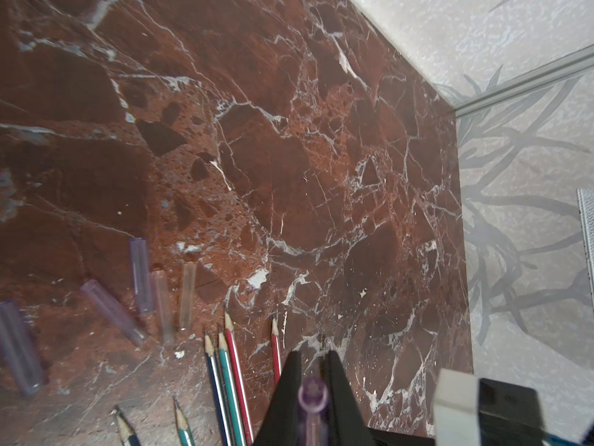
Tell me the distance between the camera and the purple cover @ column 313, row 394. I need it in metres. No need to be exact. Looks like 0.07 m.
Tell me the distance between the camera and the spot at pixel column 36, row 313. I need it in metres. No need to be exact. Looks like 0.14 m.
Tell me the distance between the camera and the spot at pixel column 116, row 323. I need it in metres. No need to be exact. Looks like 0.16 m.
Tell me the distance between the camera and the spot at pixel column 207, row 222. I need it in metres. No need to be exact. Looks like 0.21 m.
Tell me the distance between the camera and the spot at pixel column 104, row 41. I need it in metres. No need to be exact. Looks like 0.17 m.
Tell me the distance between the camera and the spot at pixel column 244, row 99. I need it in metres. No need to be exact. Looks like 0.24 m.
